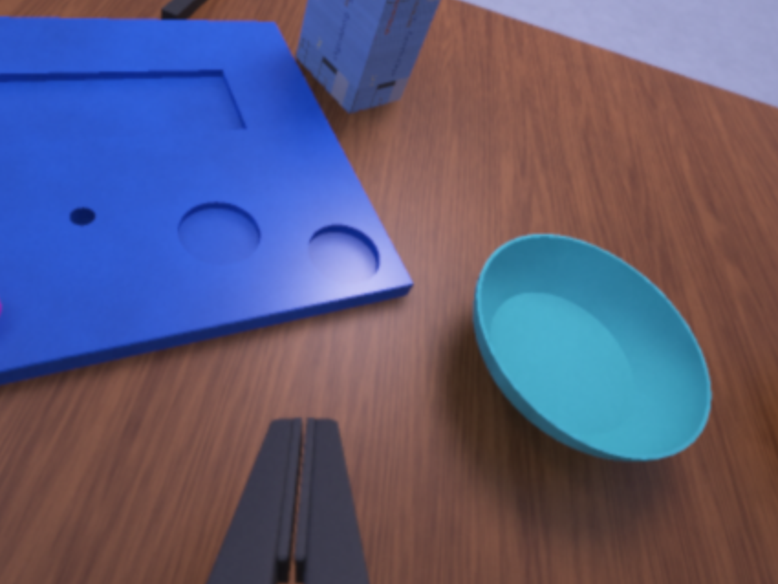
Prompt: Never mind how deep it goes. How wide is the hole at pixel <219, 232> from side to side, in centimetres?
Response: 3.2 cm.

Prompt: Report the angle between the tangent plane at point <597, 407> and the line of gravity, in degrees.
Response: 90 degrees.

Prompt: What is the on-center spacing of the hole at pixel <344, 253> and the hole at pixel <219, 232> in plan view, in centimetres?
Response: 5.1 cm.

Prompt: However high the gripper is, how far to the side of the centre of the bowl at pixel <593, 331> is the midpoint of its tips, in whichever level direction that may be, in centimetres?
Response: 12.3 cm.

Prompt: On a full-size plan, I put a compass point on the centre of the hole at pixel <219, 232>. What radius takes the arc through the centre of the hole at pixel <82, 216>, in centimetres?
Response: 5.0 cm.

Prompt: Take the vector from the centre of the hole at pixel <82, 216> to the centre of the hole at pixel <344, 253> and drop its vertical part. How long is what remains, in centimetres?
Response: 10.1 cm.

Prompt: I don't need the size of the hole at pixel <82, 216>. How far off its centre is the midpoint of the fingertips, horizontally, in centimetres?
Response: 11.8 cm.

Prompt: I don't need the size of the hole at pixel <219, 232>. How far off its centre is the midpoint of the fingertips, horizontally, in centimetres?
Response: 9.4 cm.

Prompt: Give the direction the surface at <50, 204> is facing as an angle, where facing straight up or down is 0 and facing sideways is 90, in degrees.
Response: 0 degrees.

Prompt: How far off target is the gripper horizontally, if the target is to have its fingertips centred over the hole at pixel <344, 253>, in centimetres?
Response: 9.0 cm.

